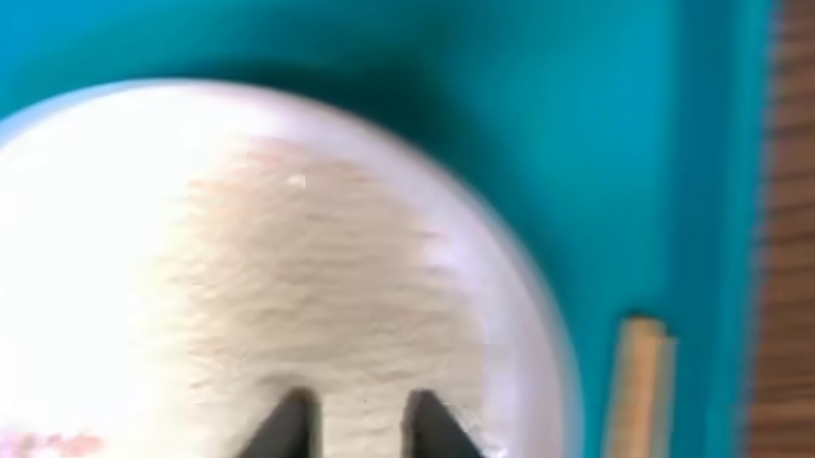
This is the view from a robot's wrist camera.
> Along the line the hand is pointing, how far ahead of the fingertips does the teal tray located at (521, 11) lie?
a: 8.6 centimetres b: 18.3 centimetres c: 12.6 centimetres
a
> In the gripper's camera frame: up or down to point at the teal tray located at (521, 11)?
a: down b: up
b
> The teal tray located at (521, 11), left of the hand or right of it?
a: right b: left
a
